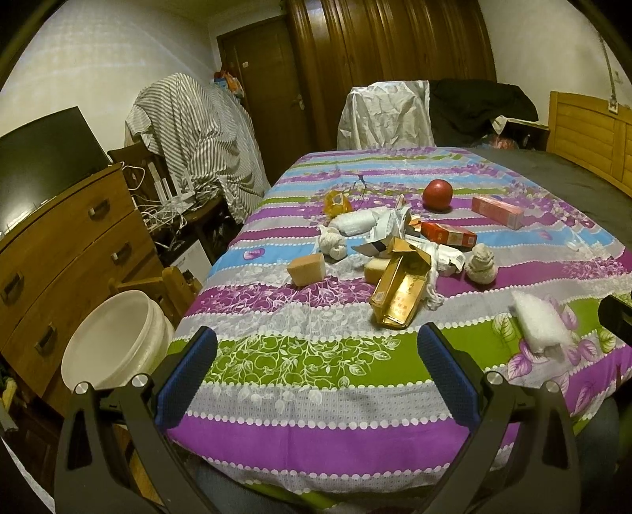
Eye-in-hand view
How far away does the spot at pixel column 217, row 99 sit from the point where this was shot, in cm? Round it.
146

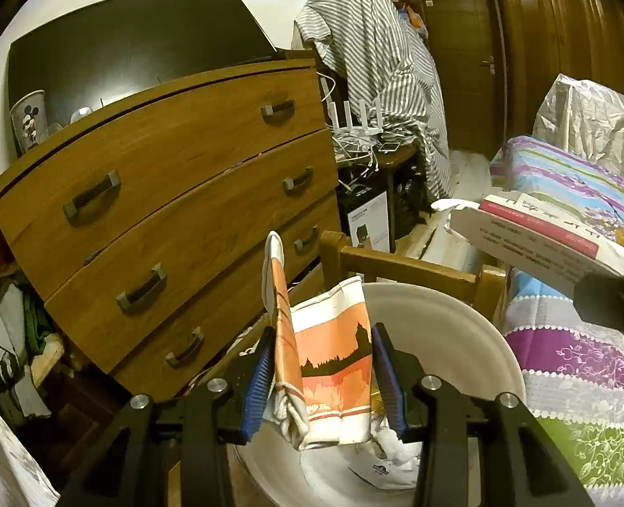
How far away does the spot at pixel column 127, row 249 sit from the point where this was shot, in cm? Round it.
37

